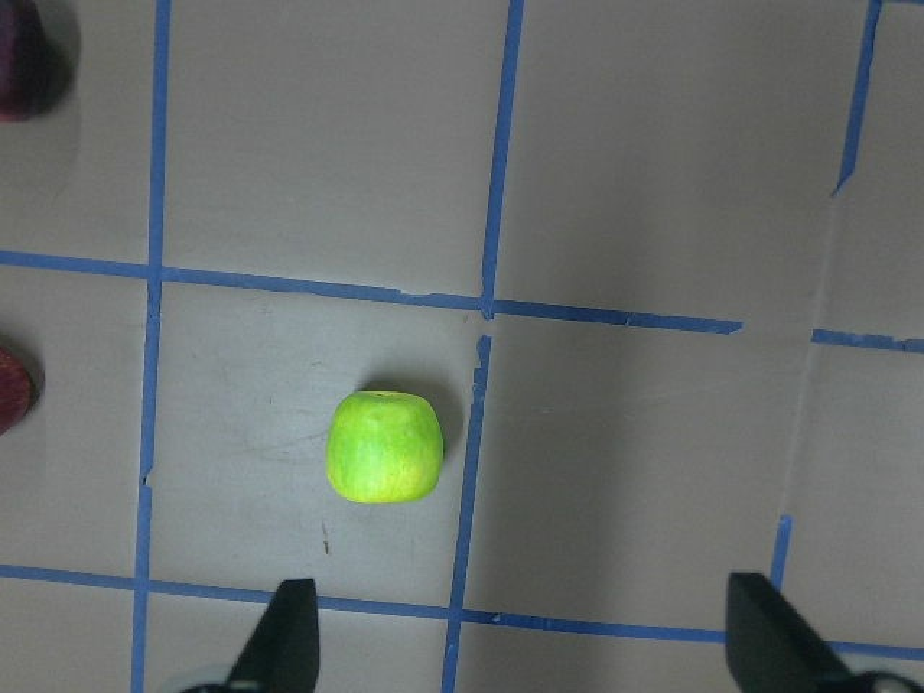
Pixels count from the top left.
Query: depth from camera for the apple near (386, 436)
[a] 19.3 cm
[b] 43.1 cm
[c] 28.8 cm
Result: [b]
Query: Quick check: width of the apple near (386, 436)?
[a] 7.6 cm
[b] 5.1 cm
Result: [a]
